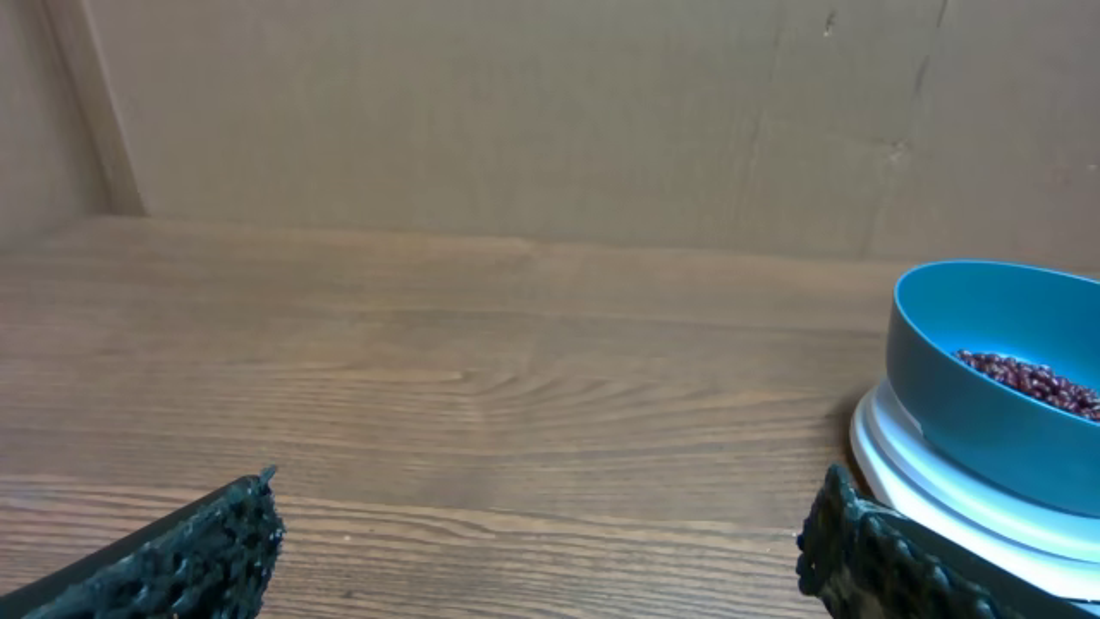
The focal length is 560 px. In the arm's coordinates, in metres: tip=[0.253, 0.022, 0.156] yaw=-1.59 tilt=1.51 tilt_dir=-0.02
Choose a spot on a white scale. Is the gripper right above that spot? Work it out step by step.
White scale: at (1037, 540)
Where the gripper would land: below the image
Gap right in the image ~ 0.235 m
Gap up in the image ~ 0.107 m
Image right, in the arm's axes = (cos(yaw), sin(yaw)) = (cos(-1.59), sin(-1.59)) = (-0.019, -1.000)
Image up, in the arm's axes = (-sin(yaw), cos(yaw)) = (1.000, -0.019)
Move = gap right * image right + gap up * image up = 0.235 * (-0.019, -1.000) + 0.107 * (1.000, -0.019) = (0.103, -0.237) m
Goal = tip + move = (0.253, 0.022) + (0.103, -0.237) = (0.356, -0.215) m
Distance to move = sqrt(0.103**2 + (-0.237)**2) = 0.258 m
Lined up (within 0.02 m)? 0.258 >= 0.02, so no
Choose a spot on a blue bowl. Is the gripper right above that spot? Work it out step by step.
Blue bowl: at (980, 306)
Where the gripper would land: below the image
Gap right in the image ~ 0.282 m
Gap up in the image ~ 0.247 m
Image right, in the arm's axes = (cos(yaw), sin(yaw)) = (cos(-1.59), sin(-1.59)) = (-0.019, -1.000)
Image up, in the arm's axes = (-sin(yaw), cos(yaw)) = (1.000, -0.019)
Move = gap right * image right + gap up * image up = 0.282 * (-0.019, -1.000) + 0.247 * (1.000, -0.019) = (0.242, -0.287) m
Goal = tip + move = (0.253, 0.022) + (0.242, -0.287) = (0.495, -0.265) m
Distance to move = sqrt(0.242**2 + (-0.287)**2) = 0.375 m
Lined up (within 0.02 m)? 0.375 >= 0.02, so no
